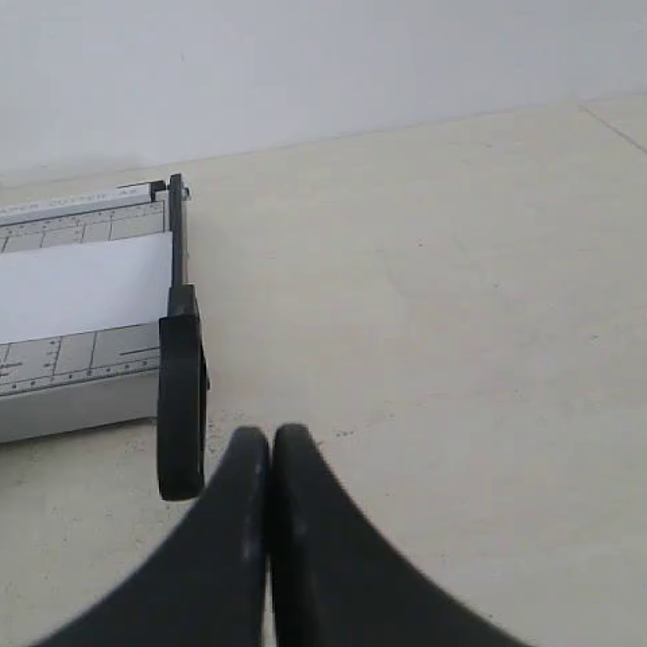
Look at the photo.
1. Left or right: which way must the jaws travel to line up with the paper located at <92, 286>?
left
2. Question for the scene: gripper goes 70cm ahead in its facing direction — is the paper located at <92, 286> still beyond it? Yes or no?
no
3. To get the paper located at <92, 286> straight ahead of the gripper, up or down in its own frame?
down
